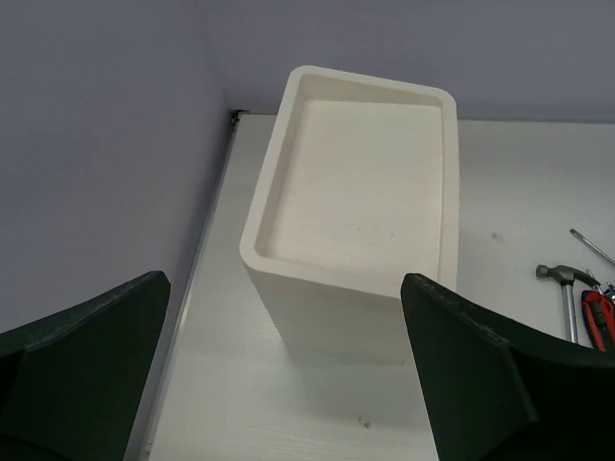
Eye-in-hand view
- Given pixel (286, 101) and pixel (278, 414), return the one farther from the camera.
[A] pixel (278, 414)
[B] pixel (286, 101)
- A
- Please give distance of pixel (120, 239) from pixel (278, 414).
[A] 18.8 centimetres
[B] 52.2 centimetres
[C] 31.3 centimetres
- C
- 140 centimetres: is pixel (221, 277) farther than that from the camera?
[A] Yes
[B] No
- B
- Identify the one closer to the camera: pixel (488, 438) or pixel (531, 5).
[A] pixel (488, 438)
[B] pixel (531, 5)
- A
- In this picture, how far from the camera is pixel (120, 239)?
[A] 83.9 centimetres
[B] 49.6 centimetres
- B
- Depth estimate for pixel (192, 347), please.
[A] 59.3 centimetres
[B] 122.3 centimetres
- A
